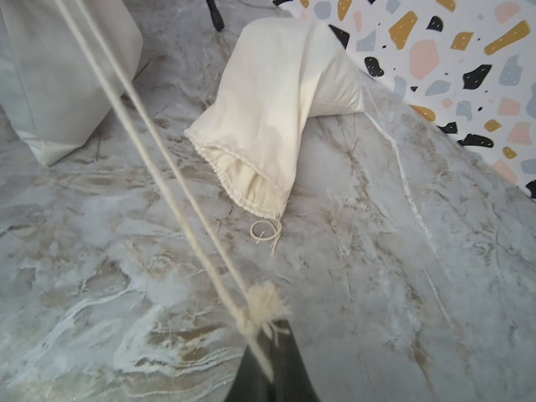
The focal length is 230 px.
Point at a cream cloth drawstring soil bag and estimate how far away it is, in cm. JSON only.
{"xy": [289, 77], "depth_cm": 26.4}
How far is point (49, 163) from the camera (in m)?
0.237
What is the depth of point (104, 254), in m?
0.218
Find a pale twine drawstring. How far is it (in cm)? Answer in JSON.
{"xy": [265, 314], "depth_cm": 8.9}
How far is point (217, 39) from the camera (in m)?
0.389
